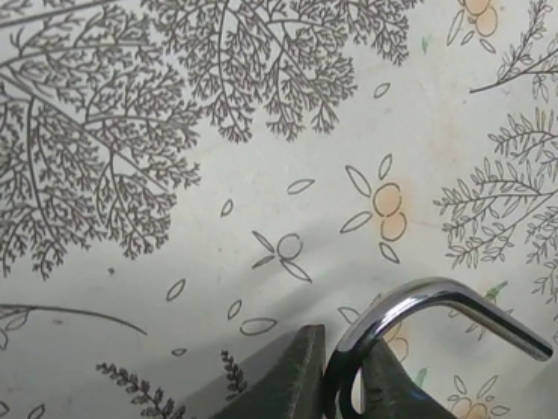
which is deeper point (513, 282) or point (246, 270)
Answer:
Probably point (513, 282).
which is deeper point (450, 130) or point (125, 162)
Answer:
Probably point (450, 130).
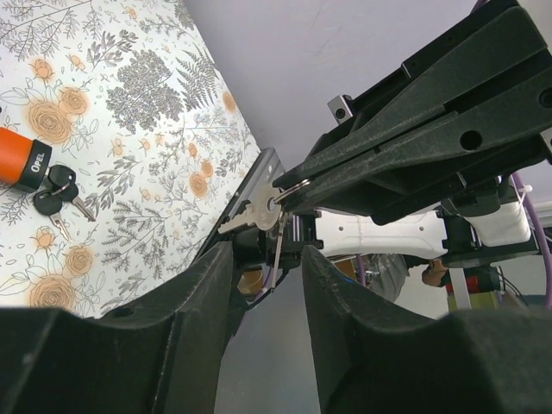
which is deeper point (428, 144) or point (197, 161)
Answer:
Probably point (197, 161).
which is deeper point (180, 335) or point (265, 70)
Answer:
Probably point (265, 70).
